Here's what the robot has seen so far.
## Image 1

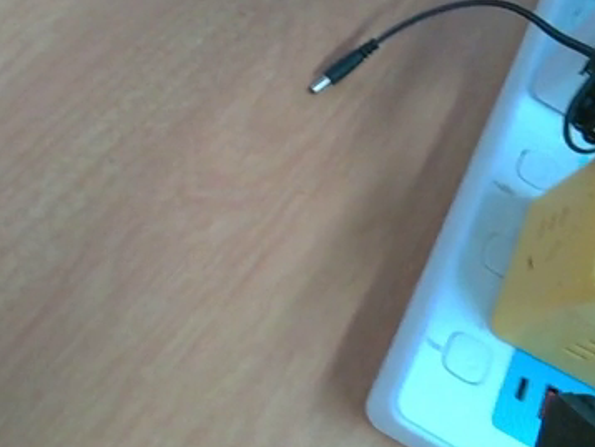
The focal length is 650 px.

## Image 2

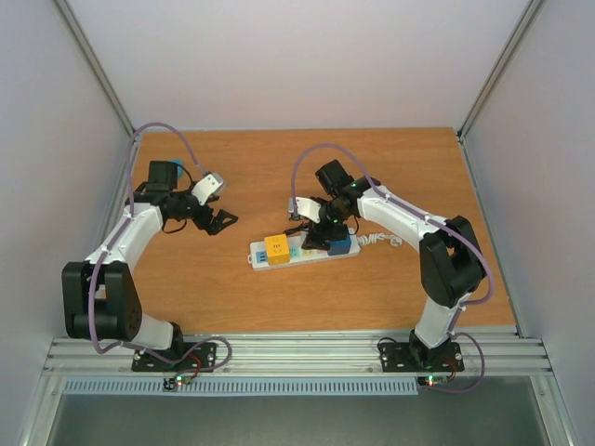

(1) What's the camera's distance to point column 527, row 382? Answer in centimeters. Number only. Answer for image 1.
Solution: 23.0
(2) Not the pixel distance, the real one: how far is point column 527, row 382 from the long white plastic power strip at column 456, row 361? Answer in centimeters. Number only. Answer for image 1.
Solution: 2.5
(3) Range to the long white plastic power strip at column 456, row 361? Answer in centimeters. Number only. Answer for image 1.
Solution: 22.8
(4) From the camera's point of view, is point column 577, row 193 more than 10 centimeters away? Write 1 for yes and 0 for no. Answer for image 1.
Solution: 1
